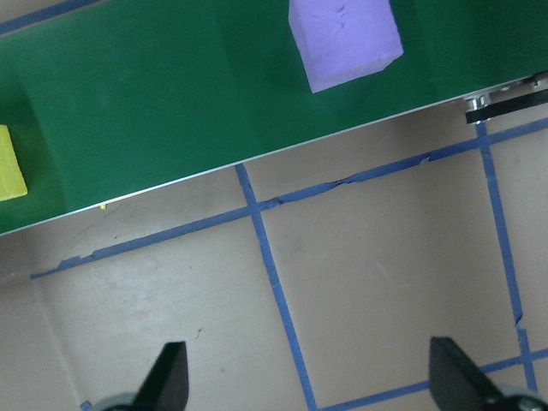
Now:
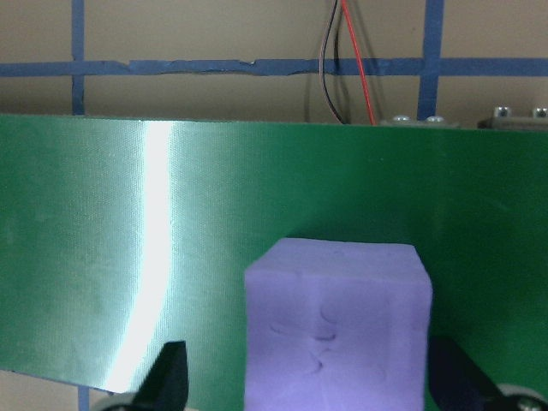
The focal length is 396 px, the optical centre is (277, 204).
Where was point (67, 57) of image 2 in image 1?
out of view
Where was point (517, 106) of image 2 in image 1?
out of view
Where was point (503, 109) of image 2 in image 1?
out of view
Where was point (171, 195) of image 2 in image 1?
out of view
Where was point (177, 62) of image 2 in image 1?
out of view
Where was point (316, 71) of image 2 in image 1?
out of view
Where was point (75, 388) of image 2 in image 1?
[245, 221]
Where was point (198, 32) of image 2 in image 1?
out of view
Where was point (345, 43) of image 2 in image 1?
out of view
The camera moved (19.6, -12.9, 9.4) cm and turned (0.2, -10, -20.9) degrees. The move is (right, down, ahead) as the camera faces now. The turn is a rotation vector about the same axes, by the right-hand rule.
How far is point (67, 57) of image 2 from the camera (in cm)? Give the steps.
In image 1: out of view, so can't triangulate
Depth by eye ≈ 29.0 cm
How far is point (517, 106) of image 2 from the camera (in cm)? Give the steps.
In image 1: out of view, so can't triangulate
Depth by eye ≈ 22.7 cm
